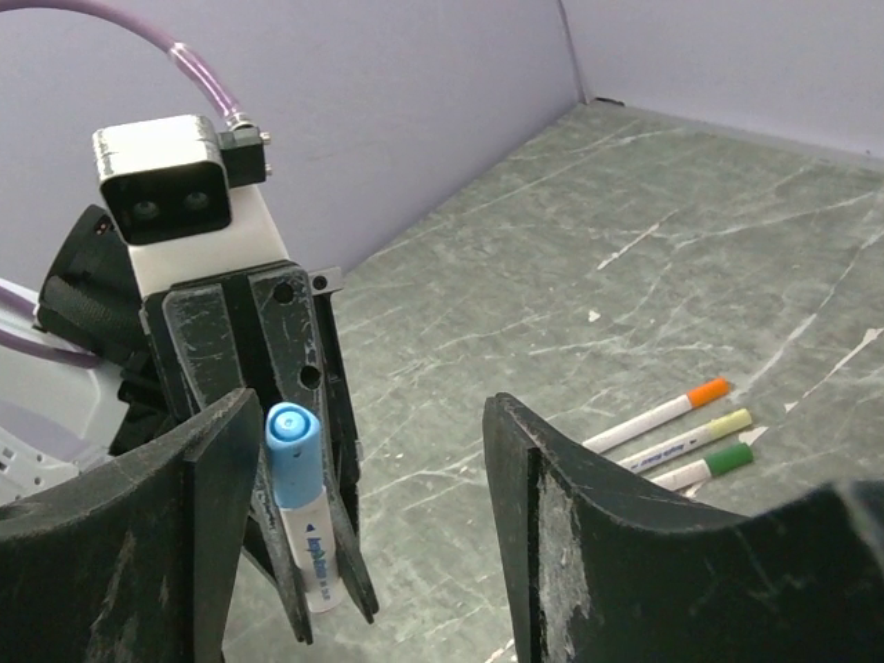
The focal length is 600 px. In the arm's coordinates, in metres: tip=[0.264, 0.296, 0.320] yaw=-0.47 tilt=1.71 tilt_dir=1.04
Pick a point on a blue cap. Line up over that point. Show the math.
Blue cap: at (293, 435)
Going straight down, the gripper lands: below the image
Error right in the image ≈ -0.012 m
Error up in the image ≈ -0.015 m, after correcting for the viewing angle (in raw pixels, the point is above the landing spot)
Image right, in the arm's axes = (cos(yaw), sin(yaw)) = (cos(-0.47), sin(-0.47)) = (0.892, -0.453)
Image up, in the arm's axes = (-sin(yaw), cos(yaw)) = (0.453, 0.892)
Move = error right × image right + error up × image up = -0.012 × (0.892, -0.453) + (-0.015) × (0.453, 0.892) = (-0.017, -0.008) m
Target = tip + move = (0.264, 0.296) + (-0.017, -0.008) = (0.247, 0.288) m
Length of the move = √((-0.017)² + (-0.008)²) = 0.019 m
Lined up before moving (within 0.02 m)? 0.019 < 0.02, so yes
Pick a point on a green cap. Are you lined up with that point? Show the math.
Green cap: at (728, 459)
Going straight down, the gripper lands: below the image
Error right in the image ≈ 0.120 m
Error up in the image ≈ 0.151 m
Image right, in the arm's axes = (cos(yaw), sin(yaw)) = (cos(-0.47), sin(-0.47)) = (0.892, -0.453)
Image up, in the arm's axes = (-sin(yaw), cos(yaw)) = (0.453, 0.892)
Move = error right × image right + error up × image up = 0.120 × (0.892, -0.453) + 0.151 × (0.453, 0.892) = (0.175, 0.080) m
Target = tip + move = (0.264, 0.296) + (0.175, 0.080) = (0.439, 0.376) m
Length of the move = √(0.175² + 0.080²) = 0.192 m
Lined up (within 0.02 m)? 0.192 ≥ 0.02, so no
